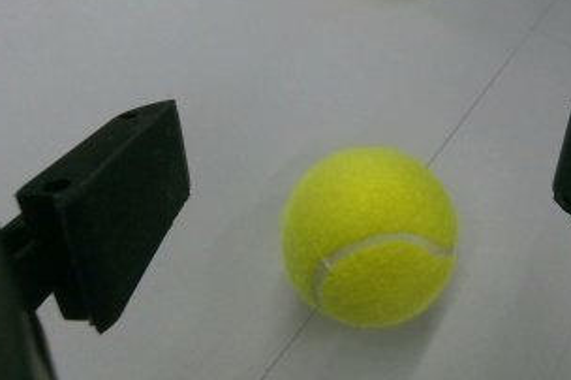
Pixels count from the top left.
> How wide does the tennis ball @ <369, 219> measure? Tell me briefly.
Width-wise, the tennis ball @ <369, 219> comes in at 5.9 cm.
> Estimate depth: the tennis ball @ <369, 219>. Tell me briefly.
The tennis ball @ <369, 219> sits 12.8 cm from the camera.
